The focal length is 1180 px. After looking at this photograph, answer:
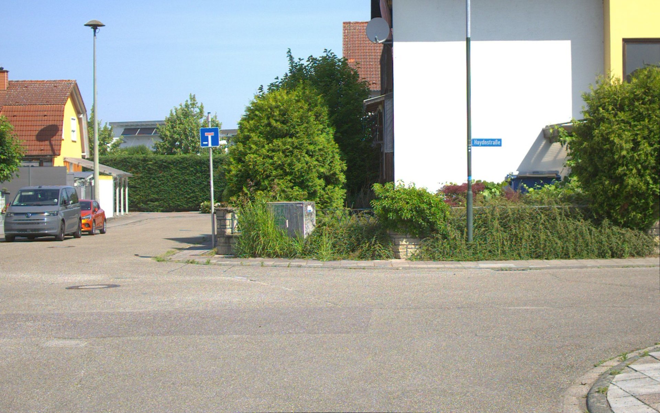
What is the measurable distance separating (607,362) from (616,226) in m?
12.1

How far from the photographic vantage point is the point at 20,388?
8759 millimetres

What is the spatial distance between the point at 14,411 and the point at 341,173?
855 inches

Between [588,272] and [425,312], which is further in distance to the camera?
[588,272]

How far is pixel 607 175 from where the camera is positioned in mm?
22173

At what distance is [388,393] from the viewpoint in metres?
8.56

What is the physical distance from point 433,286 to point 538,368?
7413mm

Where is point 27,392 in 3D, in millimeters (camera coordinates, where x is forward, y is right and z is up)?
(8571, -2188, -1375)

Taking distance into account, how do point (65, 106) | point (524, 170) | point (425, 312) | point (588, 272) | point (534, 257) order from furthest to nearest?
point (65, 106) → point (524, 170) → point (534, 257) → point (588, 272) → point (425, 312)

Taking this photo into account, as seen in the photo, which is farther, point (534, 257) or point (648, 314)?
point (534, 257)

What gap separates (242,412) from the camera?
309 inches

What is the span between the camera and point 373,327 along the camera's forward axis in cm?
1202

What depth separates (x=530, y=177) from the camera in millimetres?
28066

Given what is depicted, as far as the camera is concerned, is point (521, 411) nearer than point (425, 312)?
Yes

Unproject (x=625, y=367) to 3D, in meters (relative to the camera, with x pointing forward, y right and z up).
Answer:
(9.65, 2.44, -1.34)

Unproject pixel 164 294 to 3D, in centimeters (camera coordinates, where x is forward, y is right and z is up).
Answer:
(1589, -220, -123)

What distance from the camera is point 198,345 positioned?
1083 cm

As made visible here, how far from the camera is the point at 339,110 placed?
35028 mm

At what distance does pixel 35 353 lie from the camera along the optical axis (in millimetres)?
10628

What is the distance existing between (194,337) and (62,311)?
3.04 meters

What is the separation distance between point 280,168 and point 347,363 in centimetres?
1927

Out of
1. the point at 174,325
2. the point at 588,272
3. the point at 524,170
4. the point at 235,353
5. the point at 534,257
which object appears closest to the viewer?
the point at 235,353

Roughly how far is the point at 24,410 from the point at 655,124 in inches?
622
